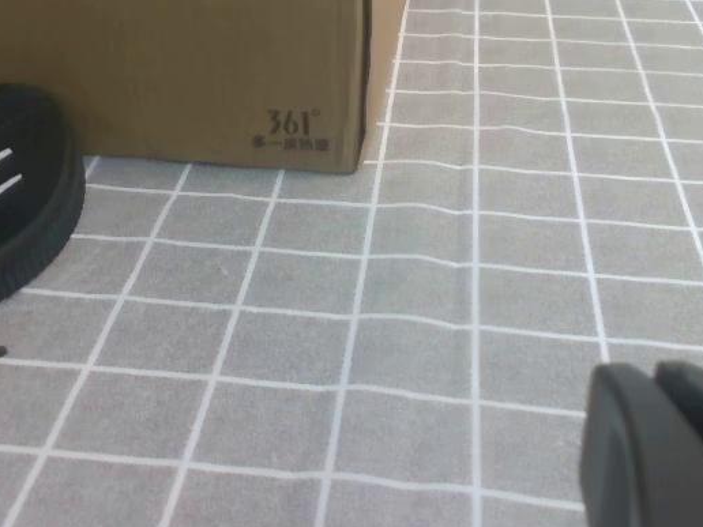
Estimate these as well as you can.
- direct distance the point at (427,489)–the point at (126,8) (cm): 24
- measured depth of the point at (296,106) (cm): 38
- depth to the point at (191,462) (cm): 27
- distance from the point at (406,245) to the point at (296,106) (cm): 8
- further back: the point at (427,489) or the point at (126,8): point at (126,8)
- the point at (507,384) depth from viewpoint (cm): 30
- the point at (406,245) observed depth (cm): 36
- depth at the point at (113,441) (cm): 28
